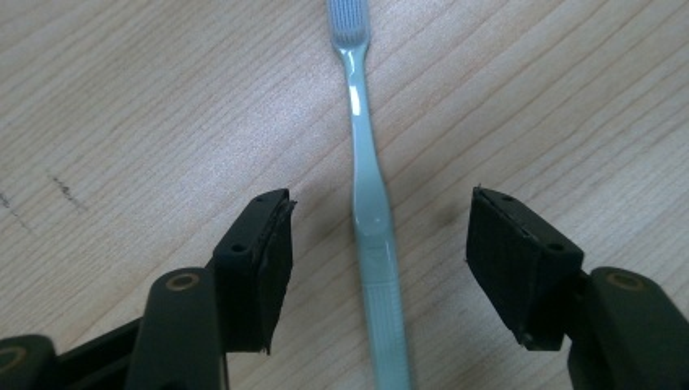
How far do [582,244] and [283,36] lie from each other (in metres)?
0.123

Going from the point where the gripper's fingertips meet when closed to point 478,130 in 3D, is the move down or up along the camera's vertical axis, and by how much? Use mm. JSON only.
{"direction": "up", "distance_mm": 29}

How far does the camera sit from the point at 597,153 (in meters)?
0.116

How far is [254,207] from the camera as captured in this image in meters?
0.086

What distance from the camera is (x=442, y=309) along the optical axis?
0.126 metres

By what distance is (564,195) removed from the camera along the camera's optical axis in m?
0.118

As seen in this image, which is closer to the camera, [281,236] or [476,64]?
[281,236]

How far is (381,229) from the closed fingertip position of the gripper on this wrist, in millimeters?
7

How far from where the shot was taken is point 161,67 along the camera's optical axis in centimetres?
11.7

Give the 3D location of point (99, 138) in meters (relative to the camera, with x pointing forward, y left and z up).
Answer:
(0.122, 0.085, 0.020)

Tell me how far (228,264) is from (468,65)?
9.5 cm

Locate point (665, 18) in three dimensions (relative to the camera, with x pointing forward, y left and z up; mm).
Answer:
(109, -99, 55)

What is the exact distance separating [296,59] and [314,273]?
0.073 metres

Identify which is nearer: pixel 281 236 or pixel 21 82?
pixel 281 236

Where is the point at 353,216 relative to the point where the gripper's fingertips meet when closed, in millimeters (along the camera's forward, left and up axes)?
(8, 7, 0)

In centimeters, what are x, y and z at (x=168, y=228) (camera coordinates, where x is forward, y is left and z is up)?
(12.6, 6.3, -1.2)

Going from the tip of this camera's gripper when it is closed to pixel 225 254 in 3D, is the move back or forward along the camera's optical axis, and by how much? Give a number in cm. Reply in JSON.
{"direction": "back", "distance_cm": 4.6}

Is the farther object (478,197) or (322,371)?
(322,371)

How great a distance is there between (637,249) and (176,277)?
0.467 ft

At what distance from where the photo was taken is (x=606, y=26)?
0.110 metres

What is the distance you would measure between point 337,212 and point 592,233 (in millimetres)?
87

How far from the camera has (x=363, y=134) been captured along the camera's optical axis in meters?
0.116

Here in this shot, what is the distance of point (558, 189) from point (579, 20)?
2.11 inches

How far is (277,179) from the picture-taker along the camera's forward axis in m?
0.121

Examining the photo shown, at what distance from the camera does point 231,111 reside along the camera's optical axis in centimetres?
11.8
